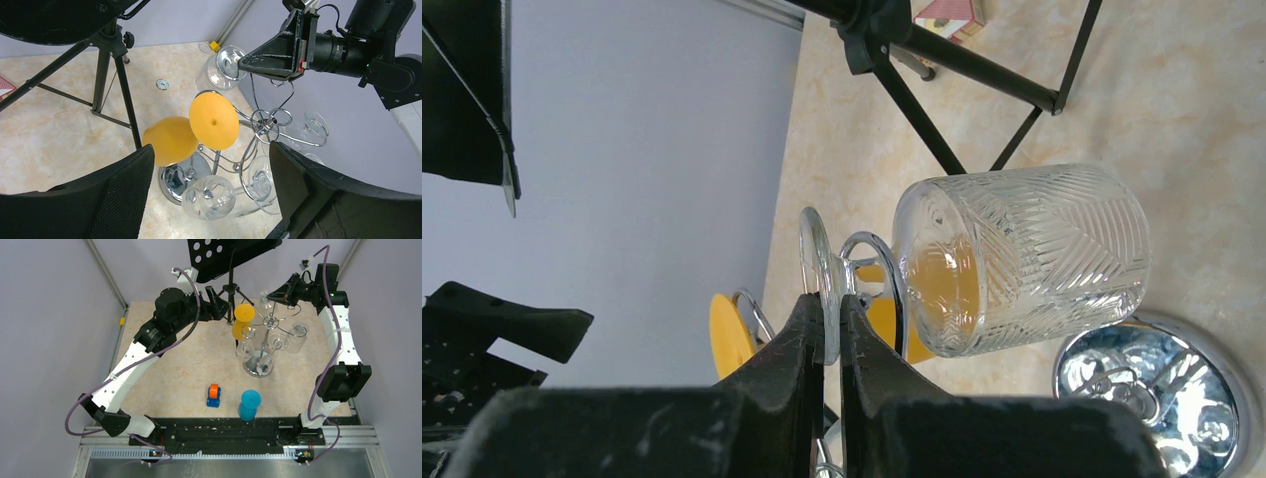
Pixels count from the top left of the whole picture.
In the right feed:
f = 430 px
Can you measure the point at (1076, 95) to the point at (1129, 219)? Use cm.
34.4 cm
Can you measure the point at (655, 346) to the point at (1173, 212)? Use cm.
91.0 cm
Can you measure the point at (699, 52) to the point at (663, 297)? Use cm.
49.5 cm
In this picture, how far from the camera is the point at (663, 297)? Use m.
0.895 m
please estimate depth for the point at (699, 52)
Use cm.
82.1 cm
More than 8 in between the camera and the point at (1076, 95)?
Yes
